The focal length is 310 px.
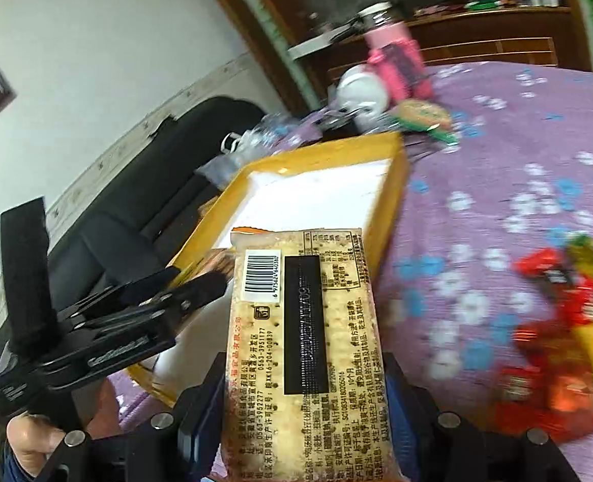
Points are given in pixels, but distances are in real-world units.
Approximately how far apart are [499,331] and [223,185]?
102.6 centimetres

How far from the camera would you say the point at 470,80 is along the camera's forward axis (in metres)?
0.445

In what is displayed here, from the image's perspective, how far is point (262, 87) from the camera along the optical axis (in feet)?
5.812

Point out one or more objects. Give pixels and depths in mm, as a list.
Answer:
- orange cracker pack [307,357]: 100 mm
- counter [536,148]: 261 mm

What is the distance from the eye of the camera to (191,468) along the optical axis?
5.8 cm

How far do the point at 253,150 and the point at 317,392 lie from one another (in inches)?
46.98

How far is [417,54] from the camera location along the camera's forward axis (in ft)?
1.413

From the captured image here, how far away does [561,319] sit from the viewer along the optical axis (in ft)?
0.442

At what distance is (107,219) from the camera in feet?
3.481

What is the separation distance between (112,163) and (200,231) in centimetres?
119.2

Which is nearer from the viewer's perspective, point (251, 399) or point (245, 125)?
point (251, 399)

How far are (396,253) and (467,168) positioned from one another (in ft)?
0.472

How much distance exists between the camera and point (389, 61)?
0.407m

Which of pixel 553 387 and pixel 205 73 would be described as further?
pixel 205 73

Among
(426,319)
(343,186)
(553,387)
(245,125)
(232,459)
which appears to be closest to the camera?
(232,459)

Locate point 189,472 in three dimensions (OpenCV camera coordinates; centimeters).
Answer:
(-2.7, 5.5, 5.7)

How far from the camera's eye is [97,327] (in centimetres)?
14.9

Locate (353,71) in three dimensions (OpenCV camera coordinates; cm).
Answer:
(9.8, -30.9, 49.9)
